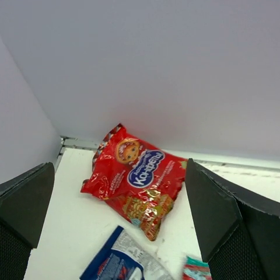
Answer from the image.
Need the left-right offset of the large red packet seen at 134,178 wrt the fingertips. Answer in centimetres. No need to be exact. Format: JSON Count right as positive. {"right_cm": 2}
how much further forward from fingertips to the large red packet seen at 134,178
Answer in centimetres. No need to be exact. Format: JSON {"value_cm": 20}
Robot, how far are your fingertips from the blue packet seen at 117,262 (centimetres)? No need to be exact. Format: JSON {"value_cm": 34}
